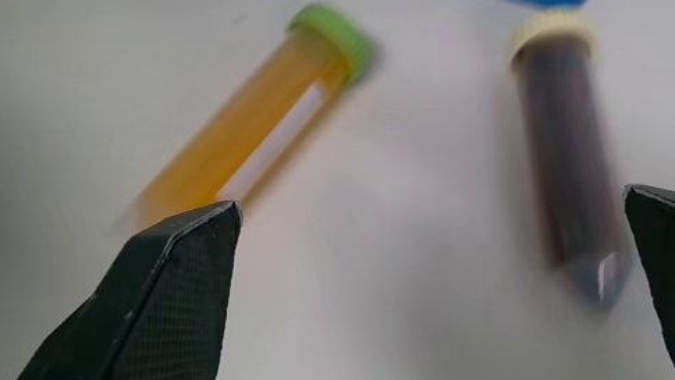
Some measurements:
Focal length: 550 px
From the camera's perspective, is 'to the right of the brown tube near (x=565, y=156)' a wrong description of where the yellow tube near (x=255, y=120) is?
yes
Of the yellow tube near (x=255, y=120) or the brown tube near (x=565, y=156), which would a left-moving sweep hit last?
the yellow tube
